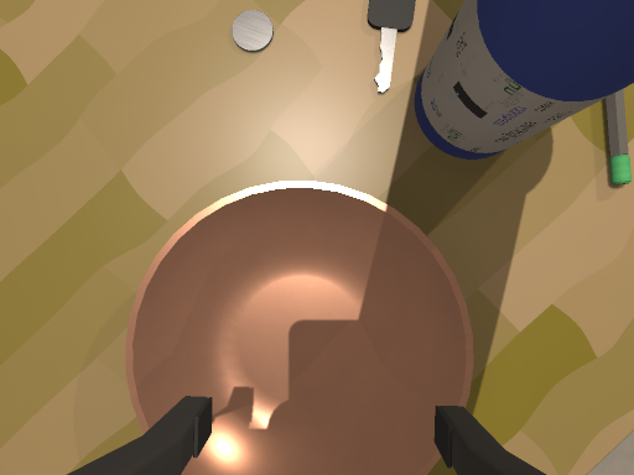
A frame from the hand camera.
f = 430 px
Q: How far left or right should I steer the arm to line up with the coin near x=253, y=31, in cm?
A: Left: 3.5cm
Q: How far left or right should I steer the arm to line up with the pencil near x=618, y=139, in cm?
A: Right: 13.8cm
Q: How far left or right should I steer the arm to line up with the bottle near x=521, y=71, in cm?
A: Right: 5.6cm
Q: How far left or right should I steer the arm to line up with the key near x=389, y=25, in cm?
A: Right: 3.1cm
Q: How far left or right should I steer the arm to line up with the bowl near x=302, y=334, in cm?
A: Left: 1.0cm
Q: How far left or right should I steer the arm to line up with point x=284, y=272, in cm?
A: Left: 1.9cm
